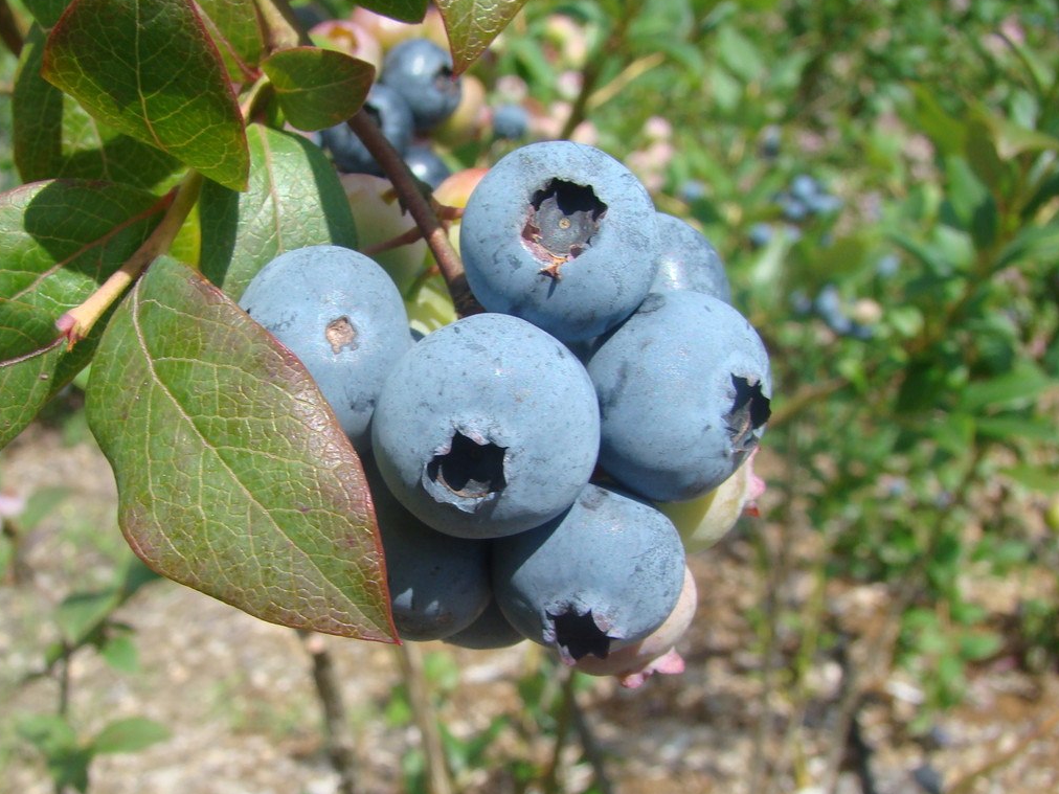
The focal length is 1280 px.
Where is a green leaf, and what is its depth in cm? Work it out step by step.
Location: (234, 460)
Edge pixels: (127, 297), (358, 637)
Apparent span = √((358 - 127)² + (637 - 297)²) = 411 px
Real span ≈ 2.8 cm
Distance = focal length × real span / apparent span = 1280 × 2.8 / 411 = 8.7 cm
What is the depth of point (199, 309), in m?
0.09
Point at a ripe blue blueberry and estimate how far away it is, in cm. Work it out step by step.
Location: (488, 427)
Edge pixels: (386, 483), (587, 373)
Apparent span = √((587 - 386)² + (483 - 373)²) = 229 px
Real span ≈ 1.7 cm
Distance = focal length × real span / apparent span = 1280 × 1.7 / 229 = 9.5 cm
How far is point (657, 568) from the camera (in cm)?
10.2
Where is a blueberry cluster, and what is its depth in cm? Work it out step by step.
Location: (542, 411)
Edge pixels: (478, 182), (627, 680)
Apparent span = √((627 - 478)² + (680 - 182)²) = 520 px
Real span ≈ 4.0 cm
Distance = focal length × real span / apparent span = 1280 × 4.0 / 520 = 9.8 cm
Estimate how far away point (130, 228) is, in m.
0.10
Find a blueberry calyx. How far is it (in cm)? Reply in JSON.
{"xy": [561, 222], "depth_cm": 10.0}
